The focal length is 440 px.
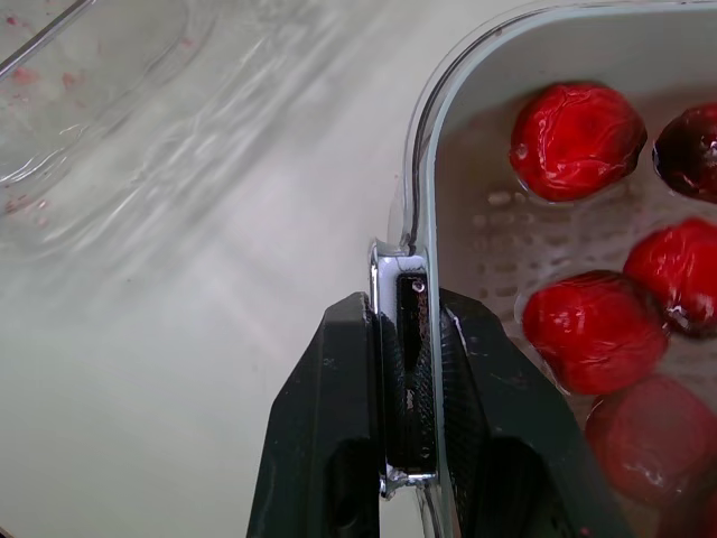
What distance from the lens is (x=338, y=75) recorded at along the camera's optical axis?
0.564 feet

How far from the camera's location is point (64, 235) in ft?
0.526

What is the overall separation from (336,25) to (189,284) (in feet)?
0.380

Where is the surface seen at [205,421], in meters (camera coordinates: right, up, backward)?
(-0.054, -0.054, -0.155)

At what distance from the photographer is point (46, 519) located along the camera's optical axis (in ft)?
0.493

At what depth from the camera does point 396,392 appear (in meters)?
0.075

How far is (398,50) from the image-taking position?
0.174 meters

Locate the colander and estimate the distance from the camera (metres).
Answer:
(494, 213), 0.135 metres

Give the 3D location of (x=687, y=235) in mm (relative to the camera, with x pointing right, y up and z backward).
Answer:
(86, 9, -114)

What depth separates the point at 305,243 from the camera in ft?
0.538

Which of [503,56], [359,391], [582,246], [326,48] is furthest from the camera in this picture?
[326,48]

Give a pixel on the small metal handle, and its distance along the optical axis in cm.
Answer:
(399, 270), 8.0 cm

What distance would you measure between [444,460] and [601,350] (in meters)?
0.052

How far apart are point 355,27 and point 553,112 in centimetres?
10.5

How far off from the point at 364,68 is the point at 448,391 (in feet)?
0.465

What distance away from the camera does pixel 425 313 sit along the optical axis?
0.256ft

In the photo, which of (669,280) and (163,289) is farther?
(163,289)

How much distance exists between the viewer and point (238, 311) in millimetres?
160

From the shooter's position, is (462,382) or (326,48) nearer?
(462,382)
